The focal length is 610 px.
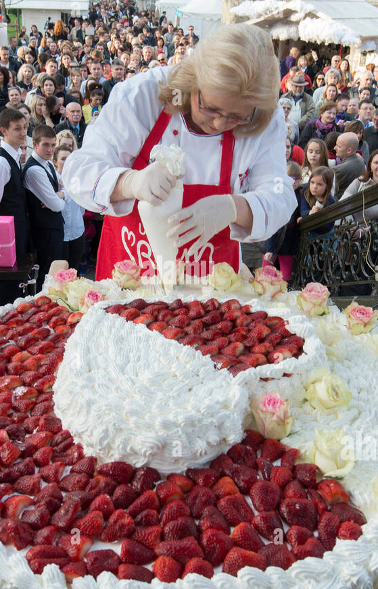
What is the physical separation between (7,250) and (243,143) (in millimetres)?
2237

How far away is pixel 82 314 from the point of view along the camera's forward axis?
2273 mm

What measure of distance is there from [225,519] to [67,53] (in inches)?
465

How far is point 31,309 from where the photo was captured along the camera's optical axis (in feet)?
7.82

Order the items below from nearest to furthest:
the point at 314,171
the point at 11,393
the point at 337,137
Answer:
the point at 11,393 < the point at 314,171 < the point at 337,137

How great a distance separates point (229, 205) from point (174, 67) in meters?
0.50

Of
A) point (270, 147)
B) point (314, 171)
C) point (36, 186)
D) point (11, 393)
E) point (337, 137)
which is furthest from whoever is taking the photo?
point (337, 137)

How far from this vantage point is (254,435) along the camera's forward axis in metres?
1.69

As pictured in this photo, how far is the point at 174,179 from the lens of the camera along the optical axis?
1.87 meters

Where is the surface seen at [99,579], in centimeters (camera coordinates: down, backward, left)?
(59, -126, 19)

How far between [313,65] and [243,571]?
1483 centimetres

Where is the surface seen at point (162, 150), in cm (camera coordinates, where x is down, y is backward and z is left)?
(-44, -186, 8)

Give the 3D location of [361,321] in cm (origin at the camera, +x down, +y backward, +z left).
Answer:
(10, -228, -64)

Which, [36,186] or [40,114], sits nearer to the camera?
[36,186]

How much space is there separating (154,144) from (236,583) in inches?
59.2

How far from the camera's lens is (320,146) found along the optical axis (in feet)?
17.9

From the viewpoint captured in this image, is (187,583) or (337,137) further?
(337,137)

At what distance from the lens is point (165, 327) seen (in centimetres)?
202

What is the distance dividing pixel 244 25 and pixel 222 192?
0.58 m

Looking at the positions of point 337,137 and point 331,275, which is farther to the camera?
point 337,137

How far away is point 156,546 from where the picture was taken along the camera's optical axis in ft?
4.40

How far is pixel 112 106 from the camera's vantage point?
216 centimetres

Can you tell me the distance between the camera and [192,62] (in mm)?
1900
